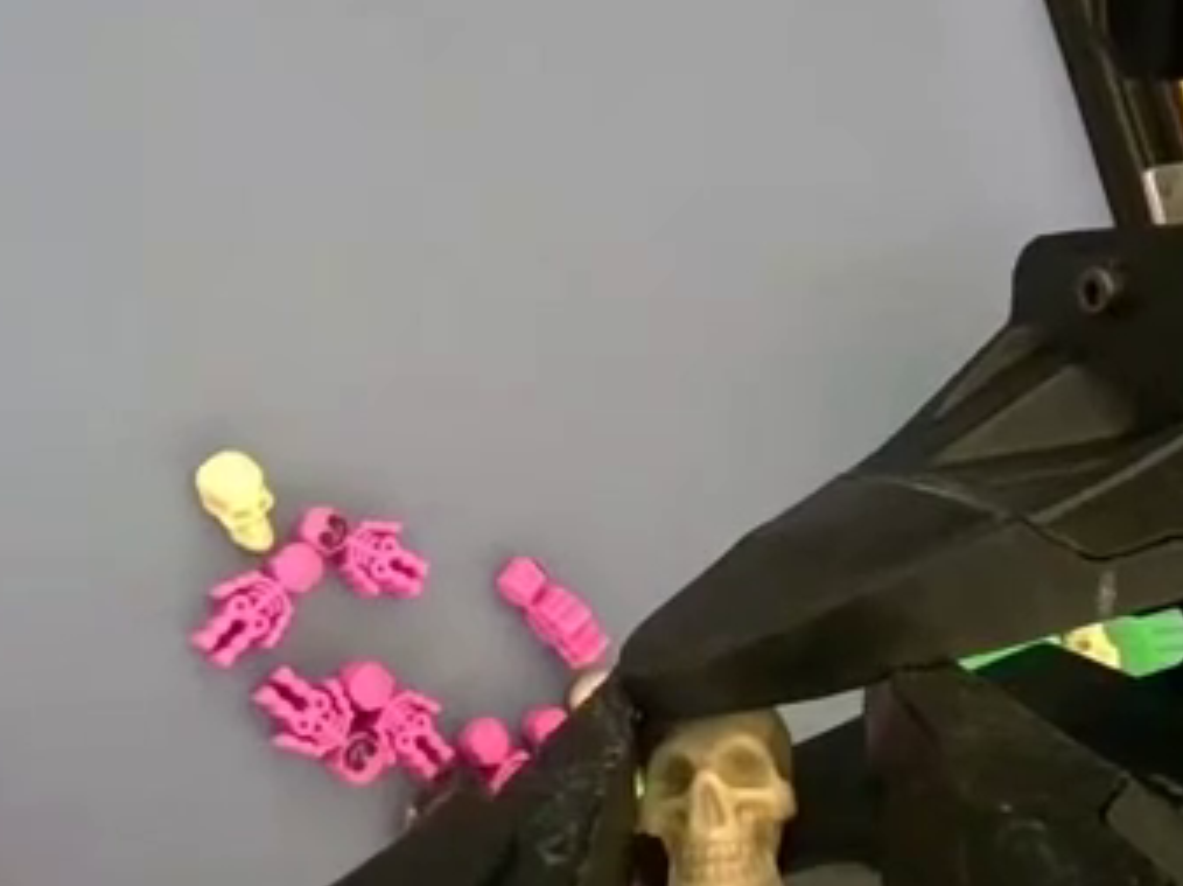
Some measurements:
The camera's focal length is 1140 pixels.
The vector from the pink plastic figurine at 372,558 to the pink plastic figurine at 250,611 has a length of 3.4 cm.
